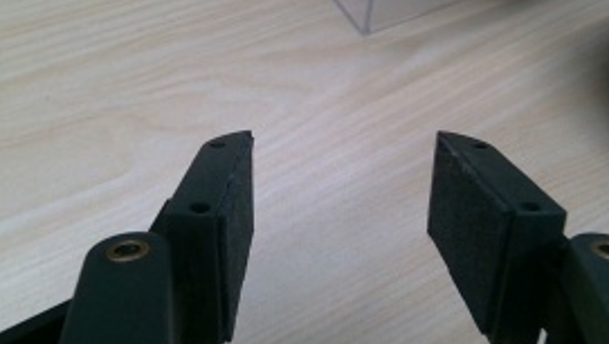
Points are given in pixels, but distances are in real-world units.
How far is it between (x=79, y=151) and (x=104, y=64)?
0.135 feet

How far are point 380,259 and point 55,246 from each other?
0.102m

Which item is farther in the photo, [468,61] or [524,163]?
[468,61]

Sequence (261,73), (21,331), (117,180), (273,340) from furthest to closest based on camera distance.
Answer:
(261,73), (117,180), (273,340), (21,331)

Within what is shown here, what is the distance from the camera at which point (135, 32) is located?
0.659 feet

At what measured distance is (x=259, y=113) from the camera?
7.16 inches

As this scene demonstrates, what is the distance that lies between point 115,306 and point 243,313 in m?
0.085

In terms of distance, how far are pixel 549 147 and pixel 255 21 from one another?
0.419ft

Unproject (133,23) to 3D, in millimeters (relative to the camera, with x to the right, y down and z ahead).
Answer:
(-71, -62, 204)

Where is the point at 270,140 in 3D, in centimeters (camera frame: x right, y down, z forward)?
(-1.2, -1.1, 17.6)

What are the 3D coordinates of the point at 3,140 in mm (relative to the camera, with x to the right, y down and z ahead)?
(-105, -11, 171)

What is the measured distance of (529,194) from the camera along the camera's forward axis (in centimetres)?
8.1

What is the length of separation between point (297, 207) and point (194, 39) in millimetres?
88

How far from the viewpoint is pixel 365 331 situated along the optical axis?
0.142 meters

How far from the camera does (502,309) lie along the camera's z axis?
0.268 feet

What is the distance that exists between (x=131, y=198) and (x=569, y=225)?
0.481 feet

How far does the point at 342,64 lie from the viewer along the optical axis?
0.643ft

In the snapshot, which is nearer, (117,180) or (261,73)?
(117,180)

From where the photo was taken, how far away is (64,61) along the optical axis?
191 mm

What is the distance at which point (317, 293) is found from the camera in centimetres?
14.7

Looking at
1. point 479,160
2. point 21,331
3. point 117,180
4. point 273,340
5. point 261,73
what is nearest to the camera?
point 21,331

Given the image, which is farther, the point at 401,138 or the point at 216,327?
the point at 401,138

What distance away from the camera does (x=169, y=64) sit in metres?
0.193
